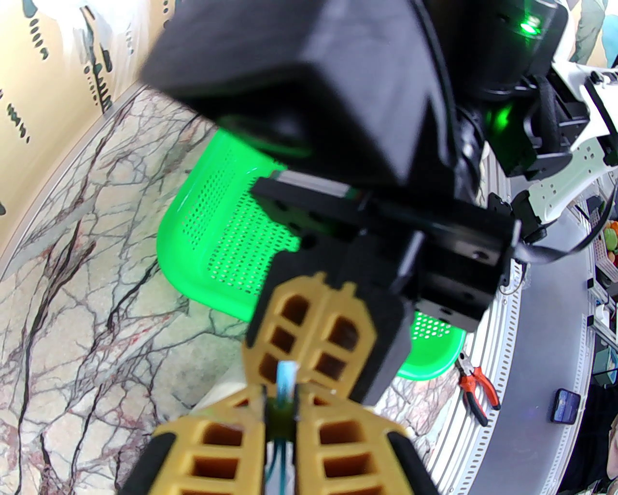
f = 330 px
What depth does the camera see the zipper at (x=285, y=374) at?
It's about 8.9 cm away.
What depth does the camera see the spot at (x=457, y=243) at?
It's about 9.2 cm away.
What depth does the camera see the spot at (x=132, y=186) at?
It's about 43.3 cm away.
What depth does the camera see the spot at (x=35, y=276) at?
It's about 35.3 cm away.
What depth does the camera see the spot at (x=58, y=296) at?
It's about 35.2 cm away.
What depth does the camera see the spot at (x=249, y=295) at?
It's about 40.0 cm away.
